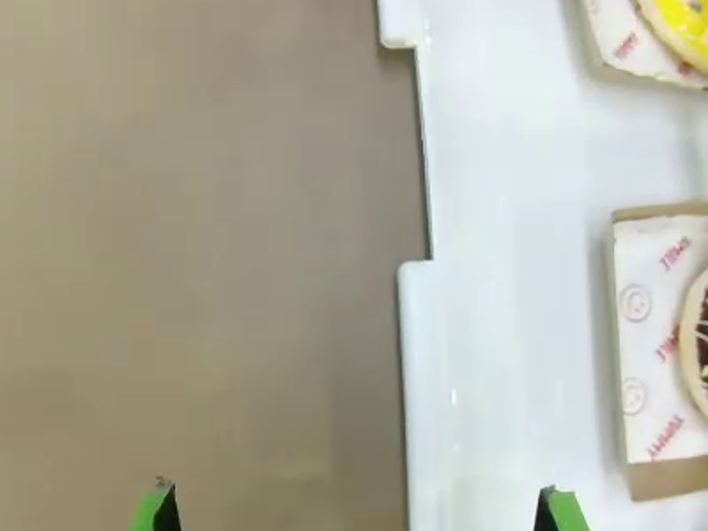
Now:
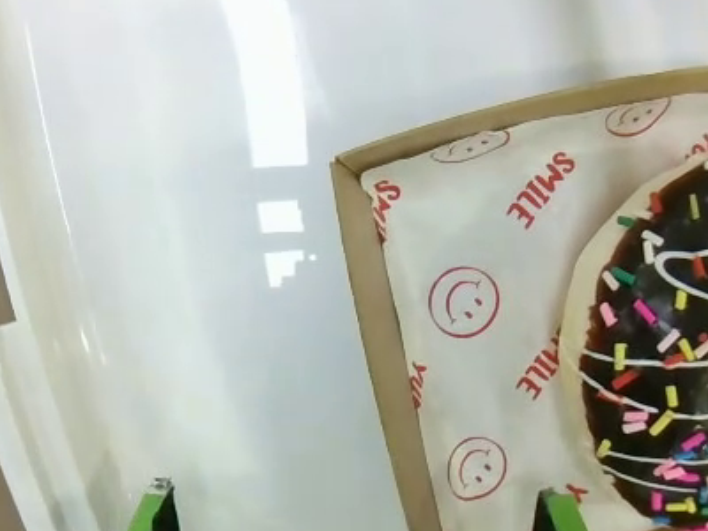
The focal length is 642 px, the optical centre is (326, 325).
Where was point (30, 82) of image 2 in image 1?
[441, 141]
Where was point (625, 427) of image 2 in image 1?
out of view
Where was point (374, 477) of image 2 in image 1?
[583, 390]
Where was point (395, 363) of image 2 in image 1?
[609, 322]
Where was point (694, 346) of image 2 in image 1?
out of view
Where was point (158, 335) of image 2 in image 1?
[489, 291]
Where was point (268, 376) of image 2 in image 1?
[541, 323]
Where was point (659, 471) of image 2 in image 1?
out of view
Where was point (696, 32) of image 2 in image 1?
out of view
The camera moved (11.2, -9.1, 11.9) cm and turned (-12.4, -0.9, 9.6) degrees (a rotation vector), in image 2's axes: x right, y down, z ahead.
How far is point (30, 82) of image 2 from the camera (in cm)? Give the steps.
Same point in image 1: (441, 141)
Lens distortion: too large to triangulate
Depth by eye ≈ 14.2 cm
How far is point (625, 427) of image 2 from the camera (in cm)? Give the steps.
Same point in image 1: out of view, so can't triangulate
Depth by eye ≈ 12.7 cm
